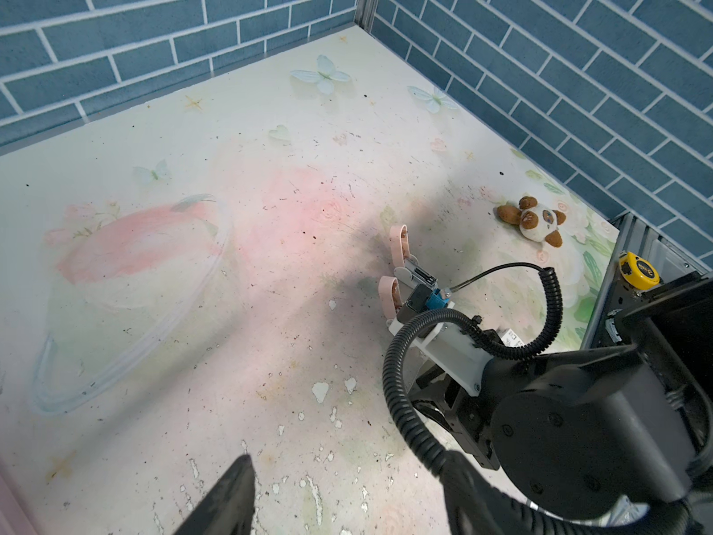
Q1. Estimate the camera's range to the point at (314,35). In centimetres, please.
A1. 68.3 centimetres

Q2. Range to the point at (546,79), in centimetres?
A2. 62.8 centimetres

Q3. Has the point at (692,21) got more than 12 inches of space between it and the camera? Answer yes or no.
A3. Yes

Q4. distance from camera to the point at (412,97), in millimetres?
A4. 648 millimetres

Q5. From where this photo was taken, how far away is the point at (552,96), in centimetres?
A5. 63.5 centimetres

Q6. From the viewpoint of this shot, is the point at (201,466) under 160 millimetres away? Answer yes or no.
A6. No

